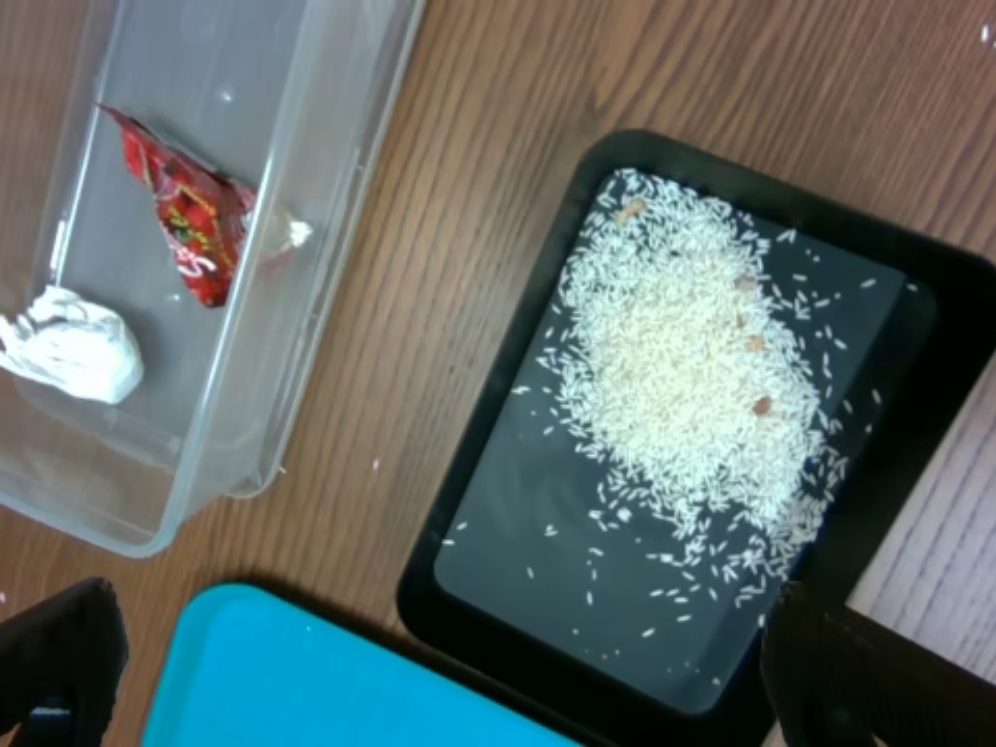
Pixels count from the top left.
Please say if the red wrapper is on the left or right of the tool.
Left

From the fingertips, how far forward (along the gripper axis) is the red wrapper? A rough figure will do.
About 11 inches

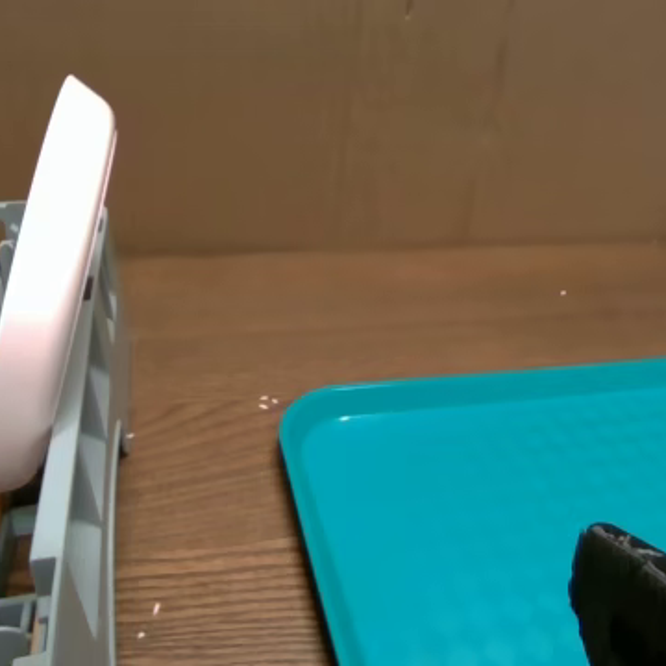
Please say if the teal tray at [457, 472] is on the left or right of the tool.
Right

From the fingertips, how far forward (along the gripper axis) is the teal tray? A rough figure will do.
About 8 inches

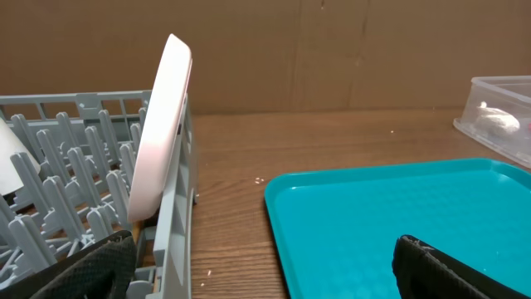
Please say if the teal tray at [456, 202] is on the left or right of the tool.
Right

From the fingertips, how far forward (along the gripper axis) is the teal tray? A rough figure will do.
About 9 inches

